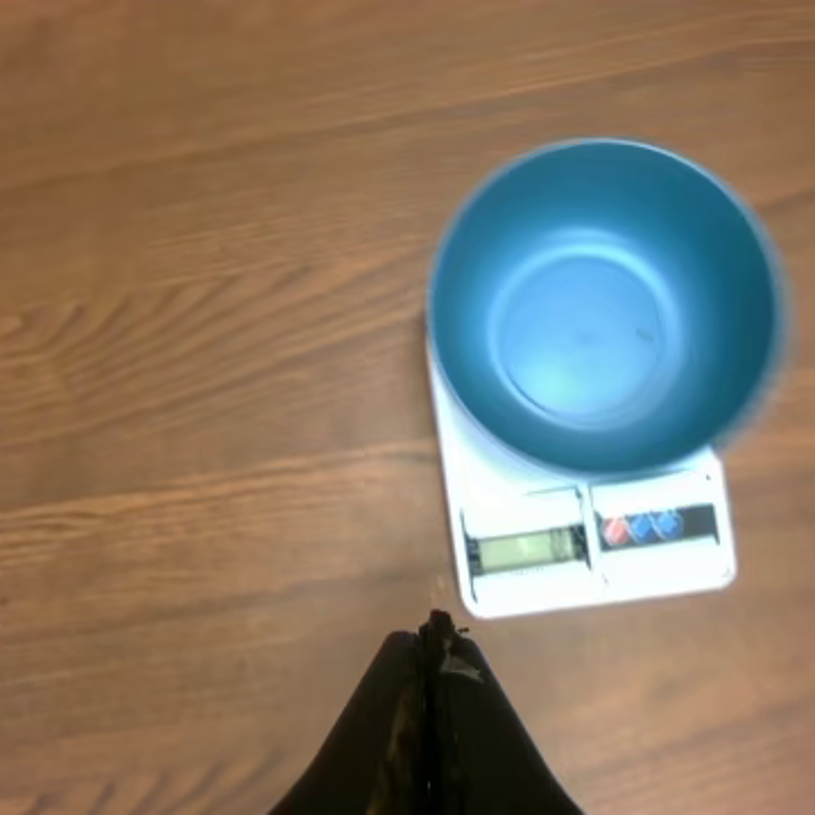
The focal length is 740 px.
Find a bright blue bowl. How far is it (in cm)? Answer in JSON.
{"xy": [605, 297], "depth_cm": 42.0}
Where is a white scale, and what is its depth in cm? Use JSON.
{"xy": [569, 542], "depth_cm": 41.1}
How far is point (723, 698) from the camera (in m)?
0.413
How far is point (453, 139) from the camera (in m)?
0.472
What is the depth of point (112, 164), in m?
0.475
